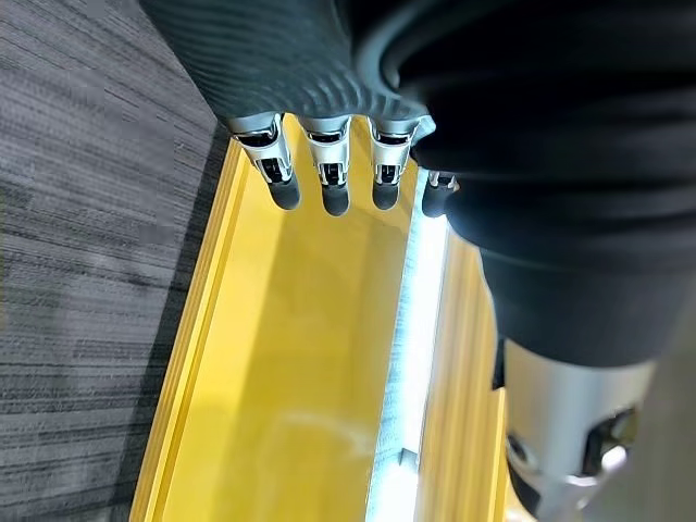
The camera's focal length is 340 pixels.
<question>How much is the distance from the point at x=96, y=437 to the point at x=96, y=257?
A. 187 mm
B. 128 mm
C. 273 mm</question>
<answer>C</answer>
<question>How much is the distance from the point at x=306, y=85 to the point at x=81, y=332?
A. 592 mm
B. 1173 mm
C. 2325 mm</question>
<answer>A</answer>
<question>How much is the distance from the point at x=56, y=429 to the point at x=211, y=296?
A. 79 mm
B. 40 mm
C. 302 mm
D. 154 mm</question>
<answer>C</answer>
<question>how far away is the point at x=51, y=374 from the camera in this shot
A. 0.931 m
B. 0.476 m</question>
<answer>B</answer>
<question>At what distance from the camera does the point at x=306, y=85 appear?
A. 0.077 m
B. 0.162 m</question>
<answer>A</answer>
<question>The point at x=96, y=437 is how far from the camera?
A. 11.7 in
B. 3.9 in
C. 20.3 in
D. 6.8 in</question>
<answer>C</answer>
